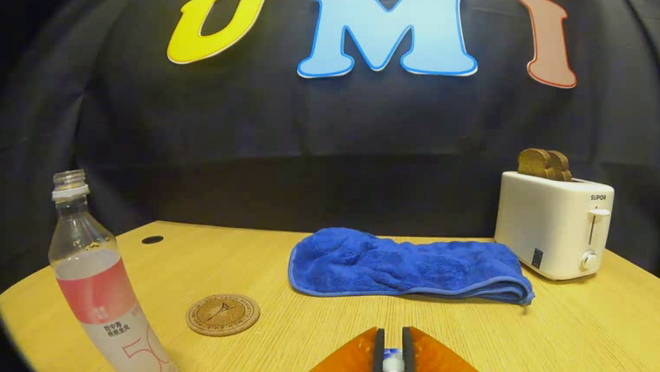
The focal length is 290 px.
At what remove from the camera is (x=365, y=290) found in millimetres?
325

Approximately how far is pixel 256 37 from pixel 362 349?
673 mm

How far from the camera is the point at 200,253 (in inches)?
18.82

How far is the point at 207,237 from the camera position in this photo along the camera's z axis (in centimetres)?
57.7

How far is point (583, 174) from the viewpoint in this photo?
430 mm

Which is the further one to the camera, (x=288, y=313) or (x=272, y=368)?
(x=288, y=313)

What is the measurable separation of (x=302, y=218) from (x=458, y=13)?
2.012ft

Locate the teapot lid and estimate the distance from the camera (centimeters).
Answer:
(393,366), 8.8 centimeters

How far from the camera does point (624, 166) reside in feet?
1.161

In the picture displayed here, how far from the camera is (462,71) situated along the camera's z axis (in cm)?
46.1

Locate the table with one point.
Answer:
[615,345]

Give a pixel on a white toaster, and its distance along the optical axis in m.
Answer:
(554, 231), 0.279 m

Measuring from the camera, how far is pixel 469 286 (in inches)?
10.70

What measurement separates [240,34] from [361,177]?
18.72 inches

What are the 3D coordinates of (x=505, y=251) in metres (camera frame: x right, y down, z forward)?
(0.265, 0.110, 0.351)

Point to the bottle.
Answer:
[111,302]

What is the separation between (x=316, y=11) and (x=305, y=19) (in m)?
0.033

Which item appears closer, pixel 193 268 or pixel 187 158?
pixel 193 268

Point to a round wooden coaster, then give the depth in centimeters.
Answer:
(222, 314), 27.0 centimeters

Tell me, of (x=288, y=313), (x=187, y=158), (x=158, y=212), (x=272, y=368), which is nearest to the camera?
(x=272, y=368)

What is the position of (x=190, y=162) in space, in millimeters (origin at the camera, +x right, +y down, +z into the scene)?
(-344, -71, 615)

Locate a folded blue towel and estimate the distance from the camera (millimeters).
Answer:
(406, 266), 344 millimeters

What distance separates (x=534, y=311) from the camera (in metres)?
0.221
